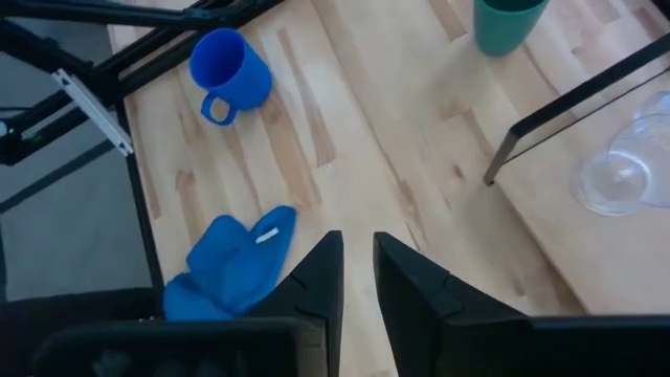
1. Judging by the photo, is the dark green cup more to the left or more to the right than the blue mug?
right
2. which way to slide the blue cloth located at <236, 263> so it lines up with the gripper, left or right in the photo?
right
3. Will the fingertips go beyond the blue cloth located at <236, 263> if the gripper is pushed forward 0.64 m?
Yes.
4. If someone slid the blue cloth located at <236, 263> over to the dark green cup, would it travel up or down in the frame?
up
